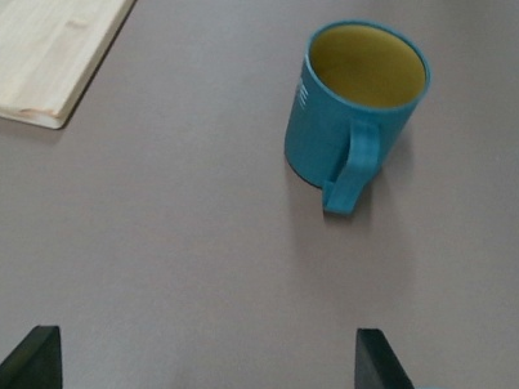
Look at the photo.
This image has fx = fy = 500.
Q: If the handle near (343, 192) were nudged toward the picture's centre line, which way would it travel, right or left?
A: left
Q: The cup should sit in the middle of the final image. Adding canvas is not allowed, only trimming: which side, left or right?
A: left
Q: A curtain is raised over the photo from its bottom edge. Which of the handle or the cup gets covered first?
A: the handle
